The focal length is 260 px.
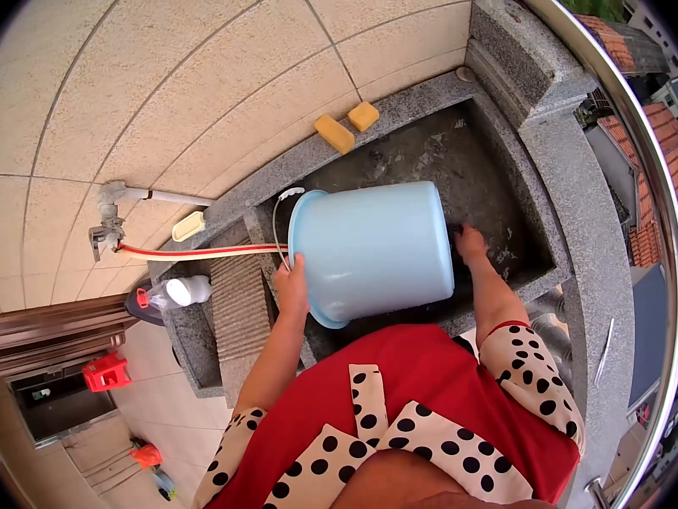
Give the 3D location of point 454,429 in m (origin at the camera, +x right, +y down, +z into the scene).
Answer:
(0.102, 0.152, 0.175)

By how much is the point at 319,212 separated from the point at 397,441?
46.7 centimetres

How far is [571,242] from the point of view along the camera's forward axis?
0.407 meters

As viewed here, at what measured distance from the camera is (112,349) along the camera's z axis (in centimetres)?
223.2

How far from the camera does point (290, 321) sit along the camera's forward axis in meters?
0.423

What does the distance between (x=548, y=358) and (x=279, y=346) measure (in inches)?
15.48

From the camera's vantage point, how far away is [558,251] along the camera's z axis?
0.425 m

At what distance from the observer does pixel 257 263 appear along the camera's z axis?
2.481ft

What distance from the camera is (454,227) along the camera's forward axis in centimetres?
66.7

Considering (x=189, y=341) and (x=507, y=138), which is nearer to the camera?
(x=507, y=138)

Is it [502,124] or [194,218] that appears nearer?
[502,124]

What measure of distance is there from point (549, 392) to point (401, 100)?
606mm

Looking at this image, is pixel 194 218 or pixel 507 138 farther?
pixel 194 218

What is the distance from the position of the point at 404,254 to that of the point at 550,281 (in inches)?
13.79

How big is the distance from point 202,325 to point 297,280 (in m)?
0.722

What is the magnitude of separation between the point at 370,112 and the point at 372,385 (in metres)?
0.519

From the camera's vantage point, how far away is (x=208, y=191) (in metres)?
0.639

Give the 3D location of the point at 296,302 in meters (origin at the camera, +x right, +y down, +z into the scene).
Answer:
(-0.074, 0.083, 0.444)

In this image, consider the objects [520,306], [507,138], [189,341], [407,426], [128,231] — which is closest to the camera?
[407,426]

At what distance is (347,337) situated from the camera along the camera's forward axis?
725 millimetres

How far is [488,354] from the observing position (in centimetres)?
28.1

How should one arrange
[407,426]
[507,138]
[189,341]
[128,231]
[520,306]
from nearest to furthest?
[407,426], [520,306], [507,138], [128,231], [189,341]

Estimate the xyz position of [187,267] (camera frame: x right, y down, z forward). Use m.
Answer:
(-0.676, 0.057, 1.033)
